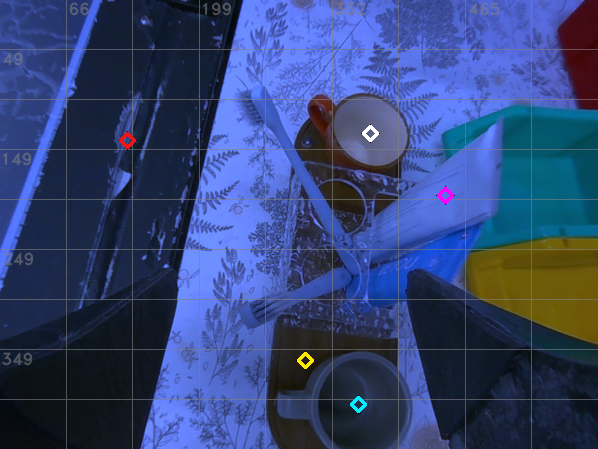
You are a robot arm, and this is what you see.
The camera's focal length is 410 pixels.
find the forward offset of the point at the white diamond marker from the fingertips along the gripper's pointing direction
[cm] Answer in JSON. {"value_cm": 18.1}
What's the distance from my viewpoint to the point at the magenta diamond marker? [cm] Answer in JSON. {"value_cm": 21.2}
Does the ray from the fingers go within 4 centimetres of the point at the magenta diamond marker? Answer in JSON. {"value": false}
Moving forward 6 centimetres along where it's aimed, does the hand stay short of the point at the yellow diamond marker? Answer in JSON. {"value": false}
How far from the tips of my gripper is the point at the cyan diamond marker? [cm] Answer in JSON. {"value_cm": 19.1}
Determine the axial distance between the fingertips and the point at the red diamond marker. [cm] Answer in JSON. {"value_cm": 20.7}
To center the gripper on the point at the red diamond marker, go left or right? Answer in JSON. {"value": "left"}
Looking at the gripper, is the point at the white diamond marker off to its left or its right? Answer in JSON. {"value": "right"}
